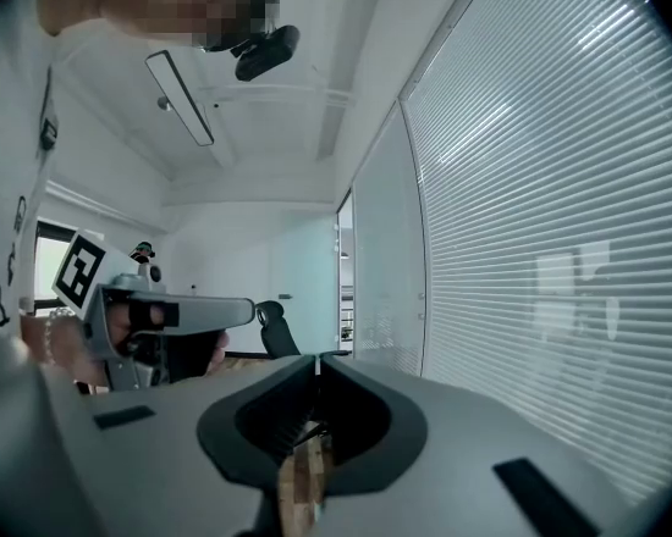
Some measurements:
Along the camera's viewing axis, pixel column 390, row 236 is 48.4 in out.
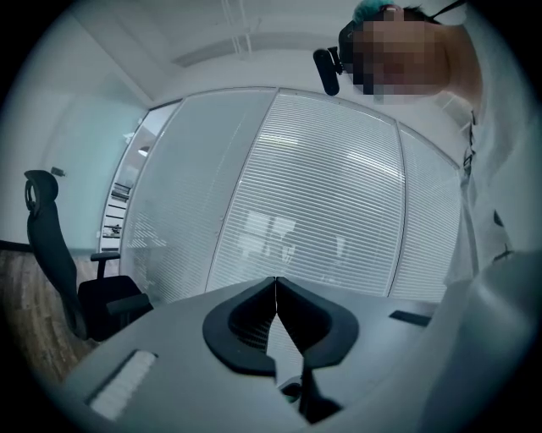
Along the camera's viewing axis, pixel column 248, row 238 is 28.1 in out.
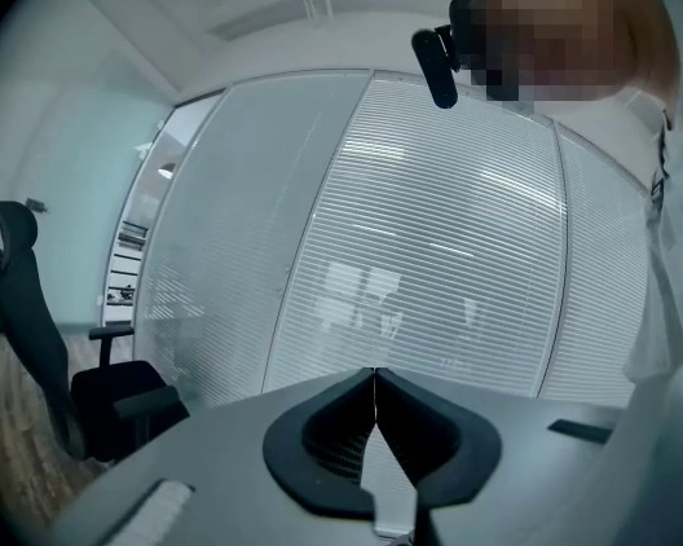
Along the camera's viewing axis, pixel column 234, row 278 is 33.4 in out.
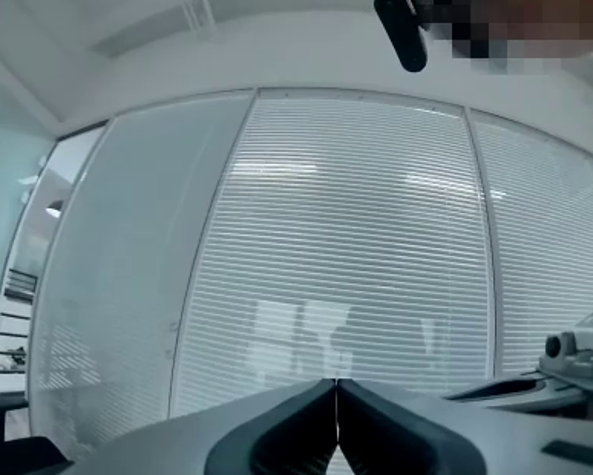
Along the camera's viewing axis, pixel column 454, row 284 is 26.3 in out.
